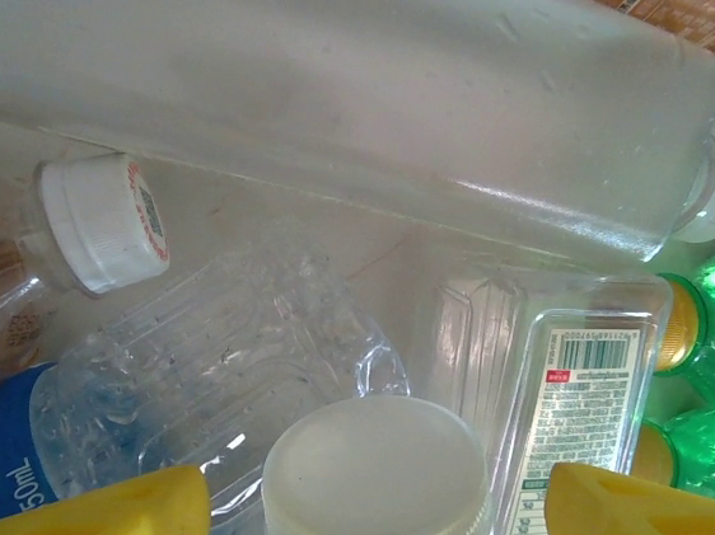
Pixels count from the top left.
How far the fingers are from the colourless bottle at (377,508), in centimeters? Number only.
1.2

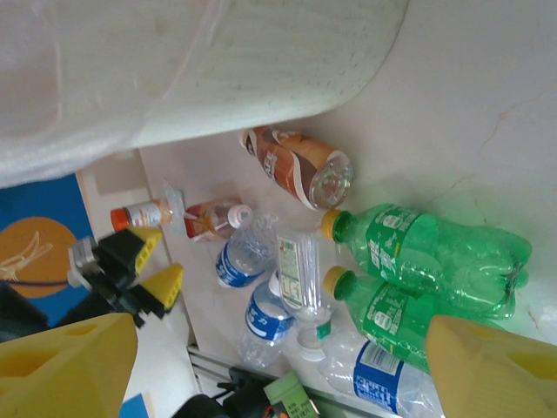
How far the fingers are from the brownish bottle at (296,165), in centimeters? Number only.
22.8

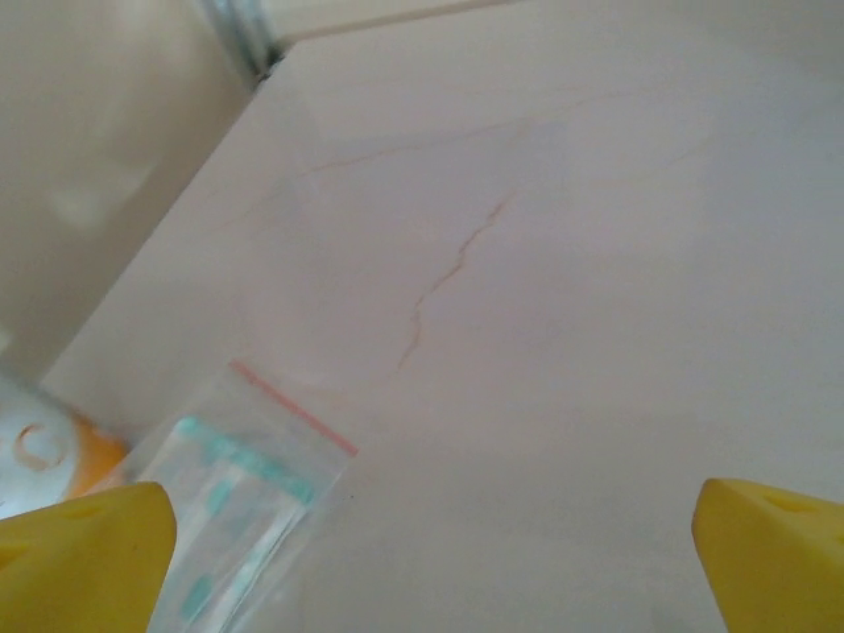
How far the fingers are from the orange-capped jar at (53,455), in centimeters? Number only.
13.7

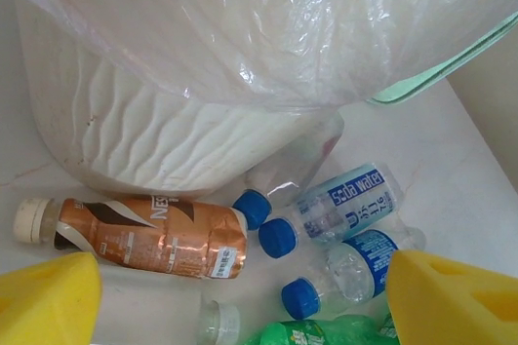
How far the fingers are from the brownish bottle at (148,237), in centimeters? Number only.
18.9

